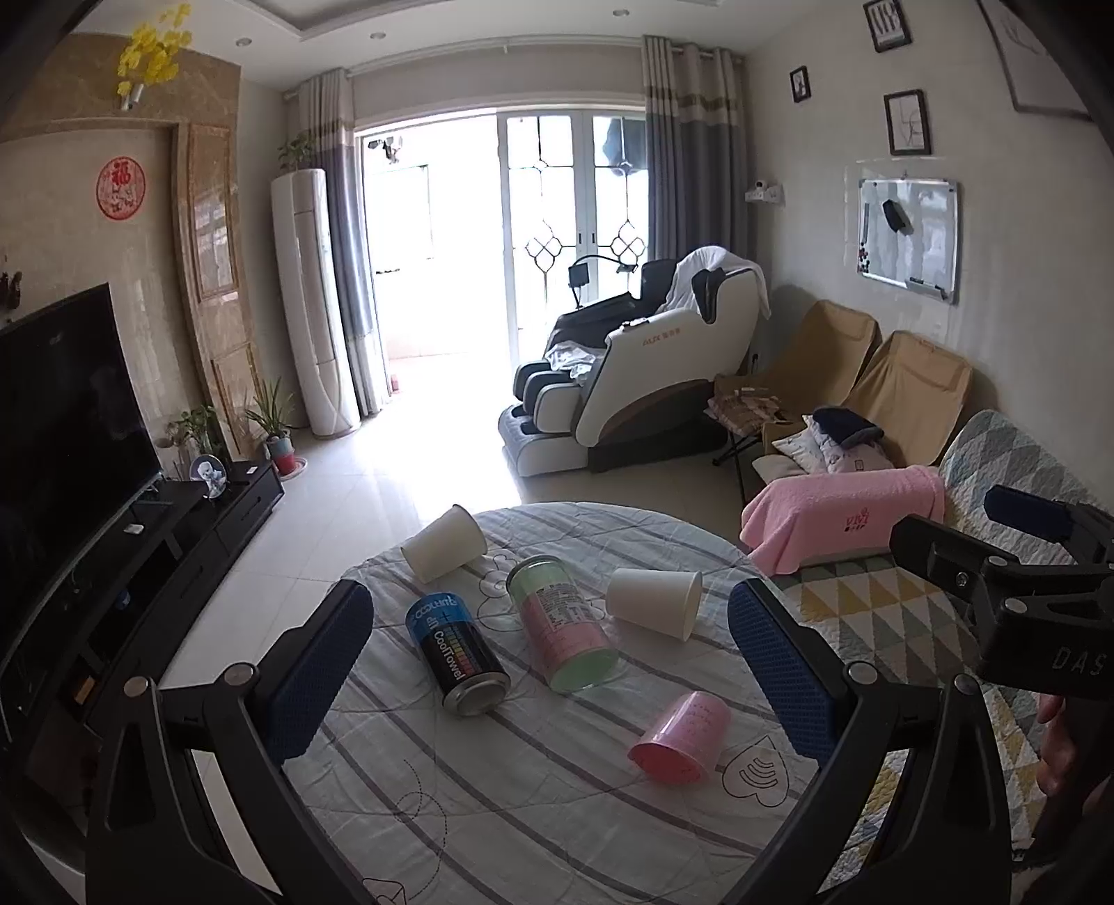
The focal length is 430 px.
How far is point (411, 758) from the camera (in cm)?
29.2
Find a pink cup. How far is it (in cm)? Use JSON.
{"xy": [678, 738], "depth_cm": 25.3}
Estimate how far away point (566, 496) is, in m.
1.902
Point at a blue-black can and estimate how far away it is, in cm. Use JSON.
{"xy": [457, 653], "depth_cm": 33.6}
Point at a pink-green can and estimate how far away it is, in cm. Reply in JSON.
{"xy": [562, 631], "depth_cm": 35.5}
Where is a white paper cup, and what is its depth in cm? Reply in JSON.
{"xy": [654, 603], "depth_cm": 39.0}
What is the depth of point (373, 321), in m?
2.733
